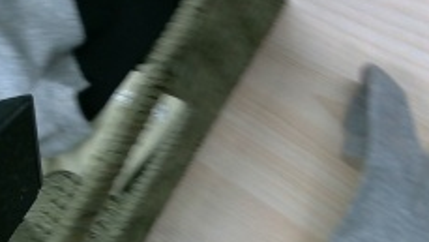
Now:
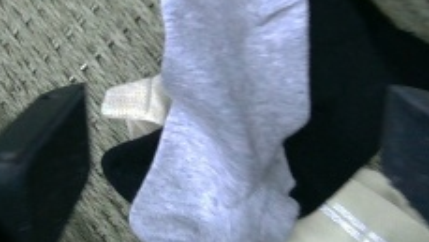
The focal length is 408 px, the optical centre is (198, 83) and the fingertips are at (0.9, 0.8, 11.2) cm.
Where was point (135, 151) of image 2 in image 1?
out of view
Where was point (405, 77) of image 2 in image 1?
out of view
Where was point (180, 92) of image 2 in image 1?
out of view
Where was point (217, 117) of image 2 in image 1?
out of view
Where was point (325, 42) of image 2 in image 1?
out of view
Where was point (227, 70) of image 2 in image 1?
out of view
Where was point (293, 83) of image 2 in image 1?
[63, 15]
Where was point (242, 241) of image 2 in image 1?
[42, 124]
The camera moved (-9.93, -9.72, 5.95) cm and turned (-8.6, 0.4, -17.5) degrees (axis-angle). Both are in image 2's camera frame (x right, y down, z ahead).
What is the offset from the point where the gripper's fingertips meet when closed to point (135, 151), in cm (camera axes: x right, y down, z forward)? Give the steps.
Same point in image 1: out of view, so can't triangulate
Estimated depth: about 16.2 cm
Right of the camera = (x - centre x) * depth / focal length = (135 - 198) * 16.2 / 408 = -2.5 cm
Down from the camera = (y - centre y) * depth / focal length = (151 - 83) * 16.2 / 408 = 2.7 cm
Offset = (right, down, depth) - fingertips = (-2.5, 2.7, 16.2) - (0.9, 0.8, 11.2) = (-3.4, 1.9, 5.0) cm
Would the fingertips close on that exact spot? no
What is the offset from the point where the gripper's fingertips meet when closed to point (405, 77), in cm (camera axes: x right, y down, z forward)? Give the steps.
Same point in image 1: out of view, so can't triangulate
Estimated depth: about 18.5 cm
Right of the camera = (x - centre x) * depth / focal length = (405 - 198) * 18.5 / 408 = 9.4 cm
Down from the camera = (y - centre y) * depth / focal length = (77 - 83) * 18.5 / 408 = -0.3 cm
Offset = (right, down, depth) - fingertips = (9.4, -0.3, 18.5) - (0.9, 0.8, 11.2) = (8.5, -1.1, 7.3) cm
Would the fingertips close on that exact spot? no
